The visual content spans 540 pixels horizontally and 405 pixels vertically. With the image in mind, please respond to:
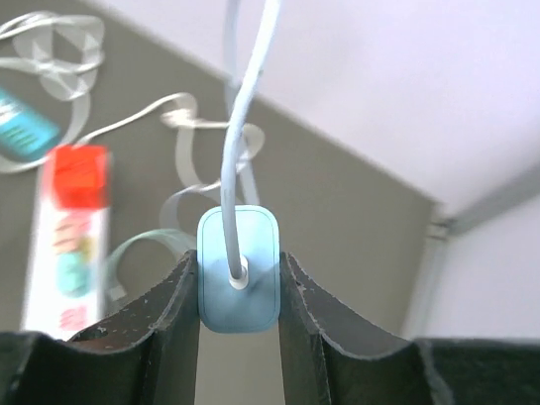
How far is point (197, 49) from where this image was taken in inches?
27.07

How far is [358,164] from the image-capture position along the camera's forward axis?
27.53 inches

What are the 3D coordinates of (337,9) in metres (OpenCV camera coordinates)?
(0.090, -0.260, 0.527)

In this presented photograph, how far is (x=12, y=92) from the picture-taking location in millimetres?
568

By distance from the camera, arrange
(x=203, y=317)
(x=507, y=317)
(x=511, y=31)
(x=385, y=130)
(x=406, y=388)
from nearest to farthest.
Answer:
(x=406, y=388) → (x=203, y=317) → (x=511, y=31) → (x=507, y=317) → (x=385, y=130)

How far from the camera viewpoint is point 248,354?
0.499 m

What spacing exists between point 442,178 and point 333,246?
0.233 metres

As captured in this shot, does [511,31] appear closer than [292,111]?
Yes

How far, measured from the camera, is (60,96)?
0.588 m

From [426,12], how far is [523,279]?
0.359 meters

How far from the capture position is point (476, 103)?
1.791 feet

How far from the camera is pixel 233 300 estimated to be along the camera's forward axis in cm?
13.2

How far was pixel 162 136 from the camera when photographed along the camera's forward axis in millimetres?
609

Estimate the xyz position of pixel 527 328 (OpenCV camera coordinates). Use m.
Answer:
(0.299, 0.146, 0.458)

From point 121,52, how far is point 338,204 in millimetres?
453

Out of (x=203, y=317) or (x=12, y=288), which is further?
(x=12, y=288)

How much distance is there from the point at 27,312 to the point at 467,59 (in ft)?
2.021

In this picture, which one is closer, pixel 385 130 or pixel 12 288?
pixel 12 288

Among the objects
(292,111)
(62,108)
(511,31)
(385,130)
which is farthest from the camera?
(292,111)

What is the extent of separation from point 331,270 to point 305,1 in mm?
386

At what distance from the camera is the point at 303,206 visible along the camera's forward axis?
0.626 metres

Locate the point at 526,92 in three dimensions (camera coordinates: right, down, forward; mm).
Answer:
(326, -140, 506)

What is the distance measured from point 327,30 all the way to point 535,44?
0.828 feet
